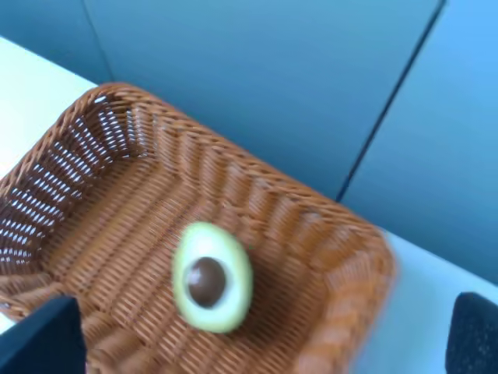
The left-right offset of the basket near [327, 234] with respect to the end effector is 6.9 centimetres to the right.
The remaining forward travel before the fingers are even with the avocado is 20.8 centimetres.
Measured along the approach axis, the fingertips are short of the basket by 24.7 centimetres.
